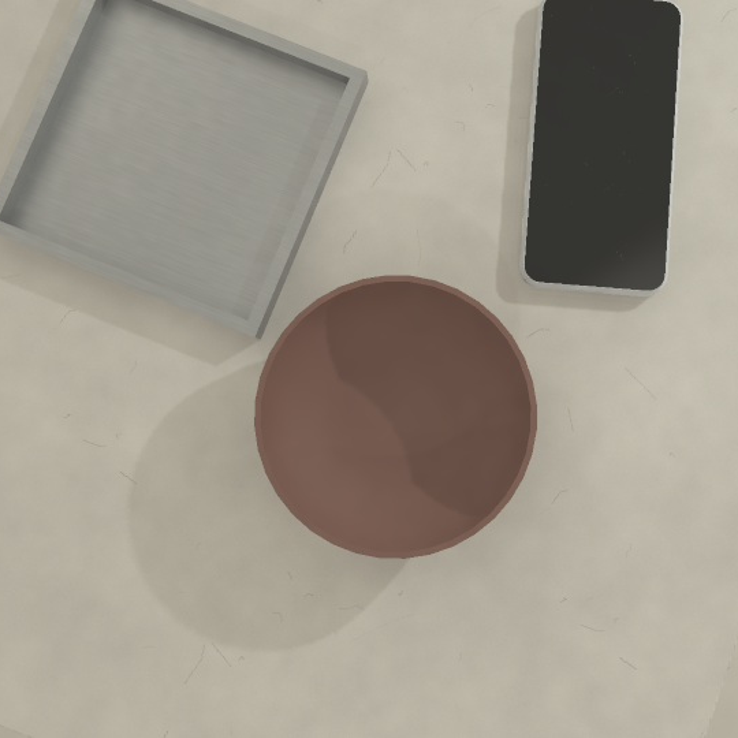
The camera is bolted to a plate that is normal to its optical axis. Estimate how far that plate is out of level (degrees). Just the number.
6
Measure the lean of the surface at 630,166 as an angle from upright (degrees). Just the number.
90
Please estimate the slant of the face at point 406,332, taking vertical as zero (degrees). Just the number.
62
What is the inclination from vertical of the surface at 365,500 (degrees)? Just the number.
54
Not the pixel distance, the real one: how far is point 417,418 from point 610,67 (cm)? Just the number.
21
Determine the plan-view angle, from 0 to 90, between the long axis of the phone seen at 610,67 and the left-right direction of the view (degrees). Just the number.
85
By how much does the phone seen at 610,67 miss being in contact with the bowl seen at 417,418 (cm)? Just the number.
4
